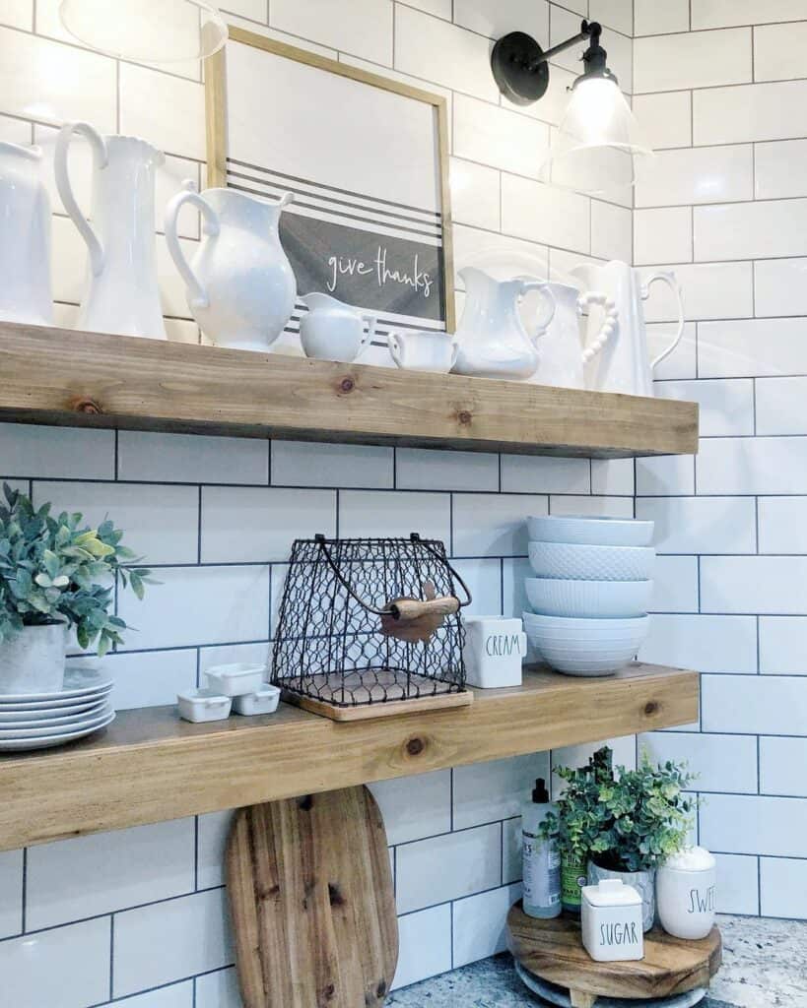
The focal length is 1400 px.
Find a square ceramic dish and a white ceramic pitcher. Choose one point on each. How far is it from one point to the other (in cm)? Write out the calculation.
Square ceramic dish: at (236, 678), depth ≈ 167.7 cm
White ceramic pitcher: at (116, 232), depth ≈ 163.2 cm
Offset in the image plane ≈ 54.5 cm
Depth offset = 167.7 − 163.2 = 4.5 cm
Straight-line distance = √(offset in the image plane² + depth offset²) = √(54.5² + 4.5²) = 54.7 cm
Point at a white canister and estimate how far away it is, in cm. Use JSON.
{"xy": [687, 893], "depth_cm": 194.0}
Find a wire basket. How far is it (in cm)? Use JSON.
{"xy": [369, 627], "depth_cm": 191.9}
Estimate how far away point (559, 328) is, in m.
1.974
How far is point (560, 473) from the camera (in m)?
2.152
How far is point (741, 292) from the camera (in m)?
2.193
